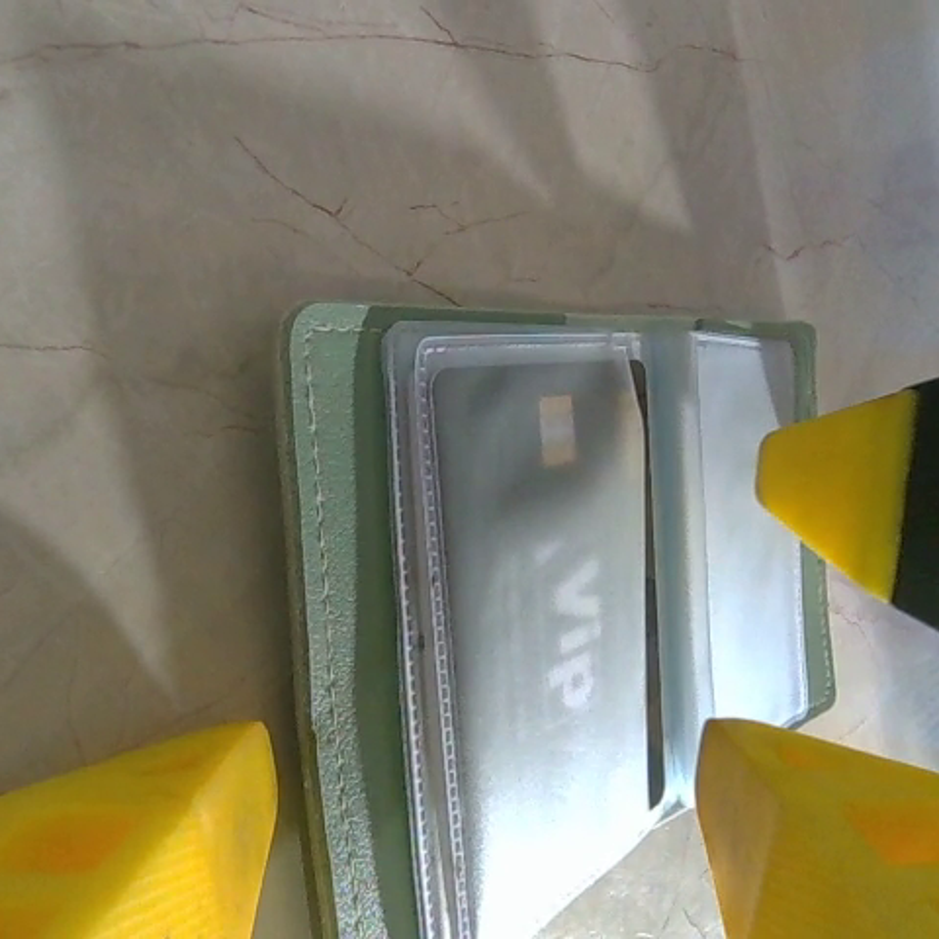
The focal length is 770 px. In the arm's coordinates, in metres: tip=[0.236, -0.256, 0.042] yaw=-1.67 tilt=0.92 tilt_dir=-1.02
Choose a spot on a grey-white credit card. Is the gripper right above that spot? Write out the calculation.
Grey-white credit card: pixel (538, 607)
Going straight down, the gripper lands at: (407, 739)
Offset right in the image ~ 0.025 m
Offset up in the image ~ 0.016 m
Image right, in the arm's axes = (cos(yaw), sin(yaw)) = (cos(-1.67), sin(-1.67)) = (-0.099, -0.995)
Image up, in the arm's axes = (-sin(yaw), cos(yaw)) = (0.995, -0.099)
Move = offset right * image right + offset up * image up = 0.025 * (-0.099, -0.995) + 0.016 * (0.995, -0.099) = (0.013, -0.026) m
New position = tip + move = (0.236, -0.256) + (0.013, -0.026) = (0.249, -0.282) m
Distance to move = sqrt(0.013**2 + (-0.026)**2) = 0.029 m
Lined up (within 0.02 m)? 0.029 >= 0.02, so no
